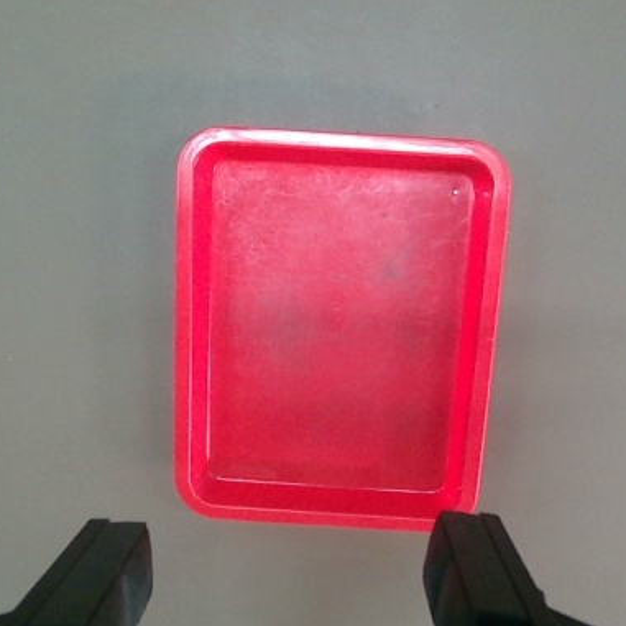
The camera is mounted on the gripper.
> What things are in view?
A red tray on a grey surface and two black gripper fingers are in view.
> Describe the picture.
An empty red tray lies on a plain grey surface, with the two dark fingers of a gripper at the bottom edge.
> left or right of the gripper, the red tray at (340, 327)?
right
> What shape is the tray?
Rectangular with rounded corners
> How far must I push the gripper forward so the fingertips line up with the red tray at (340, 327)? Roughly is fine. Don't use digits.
thirty-nine centimetres
